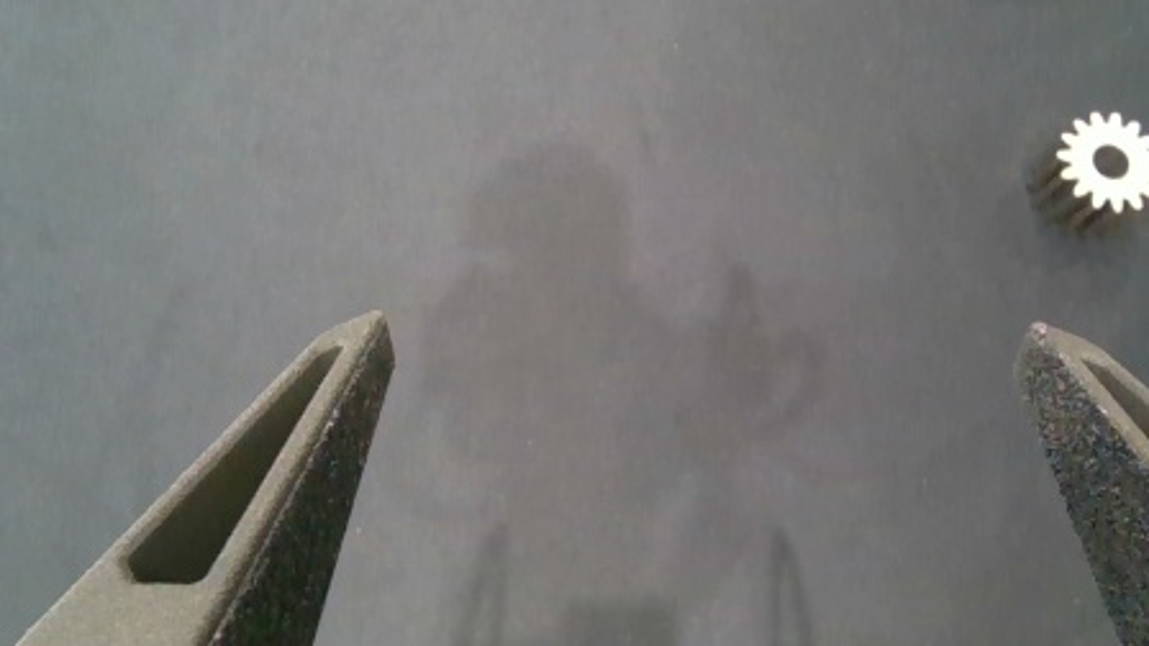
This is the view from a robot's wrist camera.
> How much jaw opening does the gear located at 1093,180 require? (Unit: millimeters) Digits only.
38
> Depth estimate for the gear located at 1093,180, please. (Unit: millimeters) Digits only.
317
